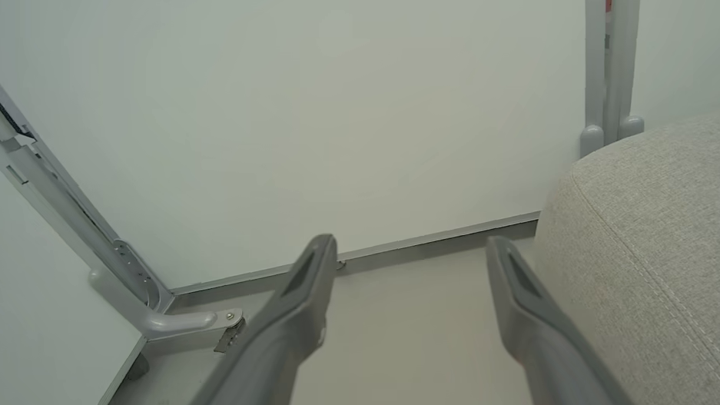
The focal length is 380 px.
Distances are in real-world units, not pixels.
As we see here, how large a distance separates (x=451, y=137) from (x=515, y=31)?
19.3 centimetres

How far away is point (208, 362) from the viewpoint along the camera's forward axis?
791mm

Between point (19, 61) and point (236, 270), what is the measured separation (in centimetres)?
52.7

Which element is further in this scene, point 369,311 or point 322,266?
point 369,311

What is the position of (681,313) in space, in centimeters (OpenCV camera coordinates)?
(20.9, 7.2, 21.9)

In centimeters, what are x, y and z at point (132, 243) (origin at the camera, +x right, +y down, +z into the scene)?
(-48.9, 9.1, 85.0)

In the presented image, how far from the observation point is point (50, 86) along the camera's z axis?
67.2cm

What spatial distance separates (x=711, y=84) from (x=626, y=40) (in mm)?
179

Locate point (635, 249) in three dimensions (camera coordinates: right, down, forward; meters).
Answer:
(0.215, 0.036, 0.270)

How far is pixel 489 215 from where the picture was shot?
741 mm

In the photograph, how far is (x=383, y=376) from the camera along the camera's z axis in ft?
2.040

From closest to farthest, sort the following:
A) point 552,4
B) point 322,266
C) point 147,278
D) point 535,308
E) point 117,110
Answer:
point 535,308
point 322,266
point 552,4
point 117,110
point 147,278

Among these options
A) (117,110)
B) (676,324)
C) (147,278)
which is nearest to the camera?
(676,324)

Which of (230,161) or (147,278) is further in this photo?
(147,278)

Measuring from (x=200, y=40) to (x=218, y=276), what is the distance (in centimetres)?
50.6

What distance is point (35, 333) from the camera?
0.606m

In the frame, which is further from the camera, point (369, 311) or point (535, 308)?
point (369, 311)

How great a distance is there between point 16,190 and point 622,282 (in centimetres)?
83.6

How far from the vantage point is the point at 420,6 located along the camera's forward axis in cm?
56.3

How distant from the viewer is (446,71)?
606mm

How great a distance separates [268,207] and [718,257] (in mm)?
692

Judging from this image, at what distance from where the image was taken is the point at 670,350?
0.215 m

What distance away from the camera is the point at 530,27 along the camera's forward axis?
560 millimetres
